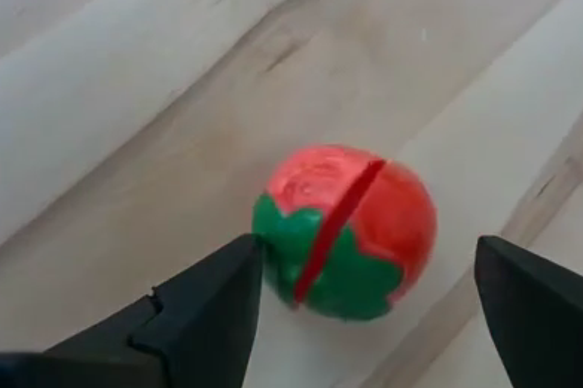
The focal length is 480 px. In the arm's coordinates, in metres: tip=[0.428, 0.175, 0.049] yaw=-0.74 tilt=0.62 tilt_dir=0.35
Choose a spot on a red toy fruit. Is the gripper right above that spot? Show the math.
Red toy fruit: at (345, 234)
Going straight down, the gripper lands at: (371, 255)
Error right in the image ≈ -0.007 m
Error up in the image ≈ 0.005 m
Image right, in the arm's axes = (cos(yaw), sin(yaw)) = (cos(-0.74), sin(-0.74)) = (0.738, -0.674)
Image up, in the arm's axes = (-sin(yaw), cos(yaw)) = (0.674, 0.738)
Move = error right × image right + error up × image up = -0.007 × (0.738, -0.674) + 0.005 × (0.674, 0.738) = (-0.002, 0.008) m
Target = tip + move = (0.428, 0.175) + (-0.002, 0.008) = (0.426, 0.183) m
Distance to move = √((-0.002)² + 0.008²) = 0.008 m
Lined up (within 0.02 m)? 0.008 < 0.02, so yes
